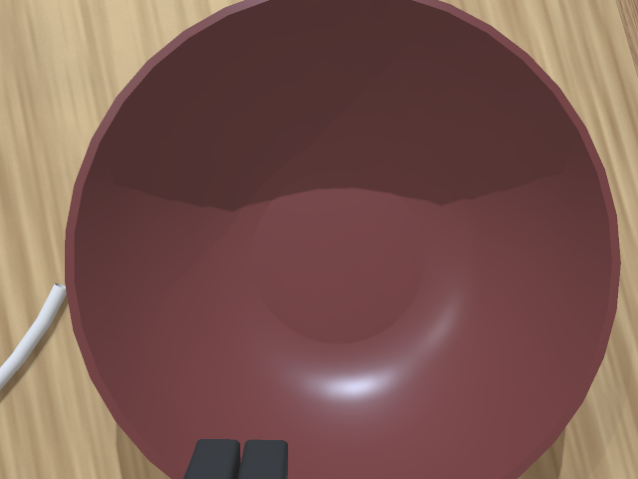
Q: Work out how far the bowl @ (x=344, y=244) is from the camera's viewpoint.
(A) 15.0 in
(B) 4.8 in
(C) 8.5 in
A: (C)
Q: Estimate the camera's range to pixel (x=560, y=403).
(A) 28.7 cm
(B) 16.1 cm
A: (B)
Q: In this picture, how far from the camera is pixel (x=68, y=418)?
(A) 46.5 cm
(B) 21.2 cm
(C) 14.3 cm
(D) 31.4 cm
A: (B)
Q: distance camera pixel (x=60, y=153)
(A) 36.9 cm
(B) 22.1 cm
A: (B)
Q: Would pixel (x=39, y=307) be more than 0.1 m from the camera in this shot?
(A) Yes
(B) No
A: (A)
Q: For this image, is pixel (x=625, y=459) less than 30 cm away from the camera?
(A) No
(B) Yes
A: (B)
